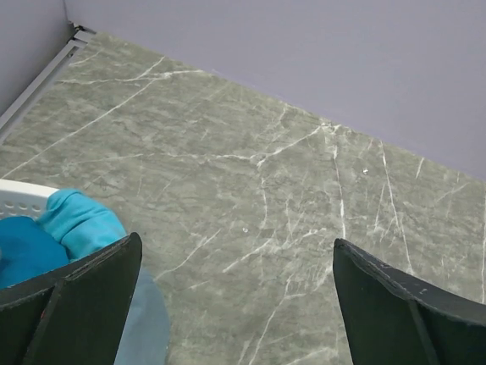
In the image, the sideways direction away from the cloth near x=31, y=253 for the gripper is right.
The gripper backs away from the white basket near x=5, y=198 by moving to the right.
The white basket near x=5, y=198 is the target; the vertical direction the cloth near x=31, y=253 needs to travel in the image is up.
